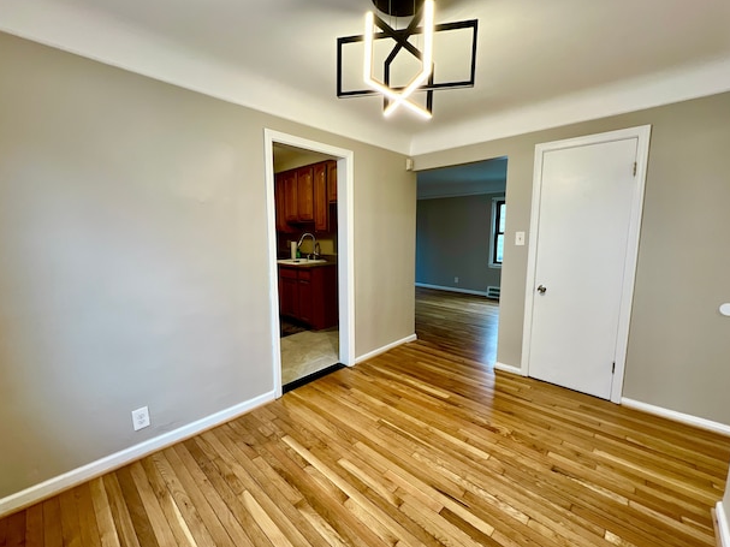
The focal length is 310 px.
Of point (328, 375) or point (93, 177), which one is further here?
point (328, 375)

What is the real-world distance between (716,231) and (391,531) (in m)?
2.68

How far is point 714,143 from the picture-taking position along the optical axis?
2000 mm

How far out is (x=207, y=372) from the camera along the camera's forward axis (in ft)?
7.13

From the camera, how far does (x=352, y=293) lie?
309 centimetres

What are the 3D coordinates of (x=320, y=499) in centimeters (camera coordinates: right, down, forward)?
(-23, 116, 160)

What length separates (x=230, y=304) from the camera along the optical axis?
2246 mm

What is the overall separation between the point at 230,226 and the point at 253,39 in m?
1.11

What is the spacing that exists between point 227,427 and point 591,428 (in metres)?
2.55

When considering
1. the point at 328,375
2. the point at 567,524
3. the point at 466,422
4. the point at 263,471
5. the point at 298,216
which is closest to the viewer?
the point at 567,524

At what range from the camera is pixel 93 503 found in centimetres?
158

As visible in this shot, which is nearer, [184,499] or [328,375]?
[184,499]

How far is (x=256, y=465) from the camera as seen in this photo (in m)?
1.83

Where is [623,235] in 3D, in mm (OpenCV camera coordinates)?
(1944, -288, 2337)

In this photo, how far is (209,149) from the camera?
204 centimetres

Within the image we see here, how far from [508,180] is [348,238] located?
62.6 inches

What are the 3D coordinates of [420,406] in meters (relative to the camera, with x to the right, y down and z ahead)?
(0.43, 1.05, 2.44)

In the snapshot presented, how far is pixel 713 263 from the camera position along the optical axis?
204 centimetres

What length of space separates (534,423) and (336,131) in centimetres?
280

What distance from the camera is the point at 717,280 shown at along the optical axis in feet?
6.69

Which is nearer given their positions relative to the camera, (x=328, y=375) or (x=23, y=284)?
(x=23, y=284)

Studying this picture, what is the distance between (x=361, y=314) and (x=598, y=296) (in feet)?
6.74

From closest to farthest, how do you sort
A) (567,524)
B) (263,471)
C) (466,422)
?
(567,524), (263,471), (466,422)
